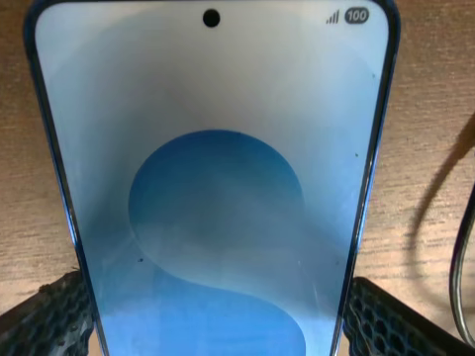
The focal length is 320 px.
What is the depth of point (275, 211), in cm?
8.1
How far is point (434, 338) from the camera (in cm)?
6.1
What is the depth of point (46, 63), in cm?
6.7
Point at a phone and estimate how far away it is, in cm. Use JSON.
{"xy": [212, 99], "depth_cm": 7.0}
